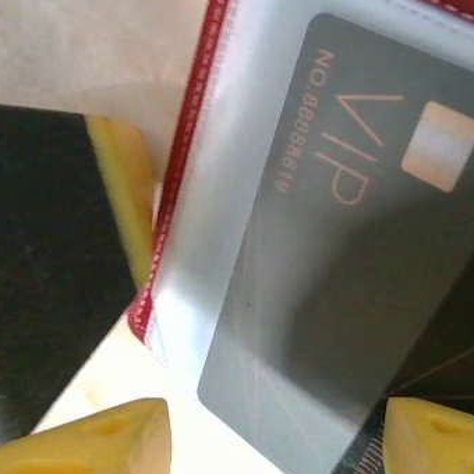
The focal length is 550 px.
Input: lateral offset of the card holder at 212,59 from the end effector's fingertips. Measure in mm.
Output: Left 12 millimeters
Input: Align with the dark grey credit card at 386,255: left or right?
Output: Right
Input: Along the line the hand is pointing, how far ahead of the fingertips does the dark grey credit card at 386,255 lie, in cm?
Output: 0.6 centimeters
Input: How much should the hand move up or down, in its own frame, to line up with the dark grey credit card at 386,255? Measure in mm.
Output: Up 30 millimeters
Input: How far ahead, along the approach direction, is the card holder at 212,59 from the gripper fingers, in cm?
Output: 3.6 centimeters
